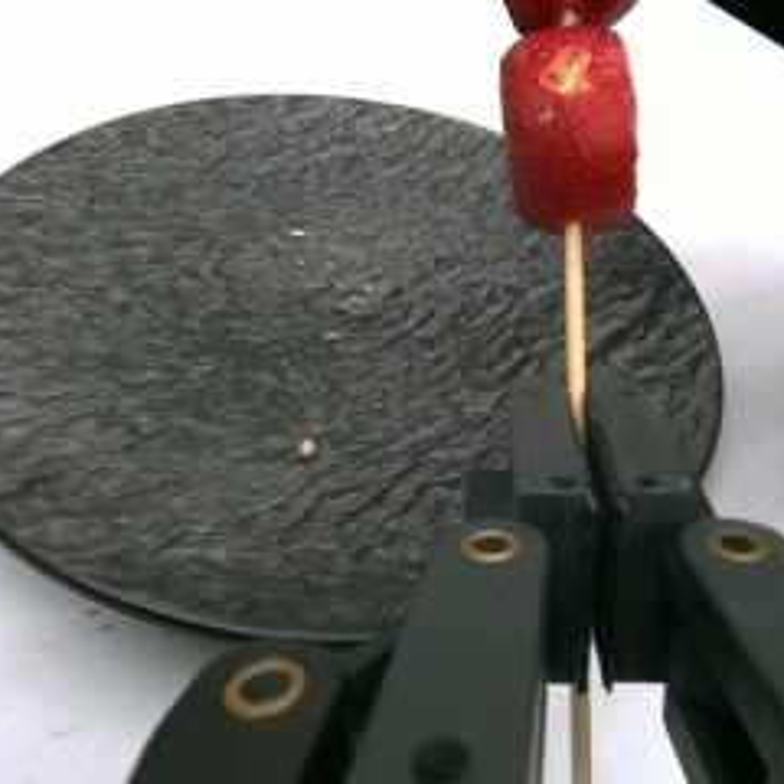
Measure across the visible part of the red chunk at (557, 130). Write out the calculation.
Real span ≈ 1.8 cm
Endpoints: (504, 130), (635, 130)
Apparent span = 635 − 504 = 131 px
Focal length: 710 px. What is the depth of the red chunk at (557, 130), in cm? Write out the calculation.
Depth = focal length × real span / apparent span = 710 × 1.8 / 131 = 9.8 cm
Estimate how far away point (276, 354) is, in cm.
19.0
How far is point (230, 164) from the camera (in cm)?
23.2
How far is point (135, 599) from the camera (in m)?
0.13
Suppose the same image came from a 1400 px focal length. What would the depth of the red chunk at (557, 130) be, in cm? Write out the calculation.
Depth = focal length × real span / apparent span = 1400 × 1.8 / 131 = 19.2 cm
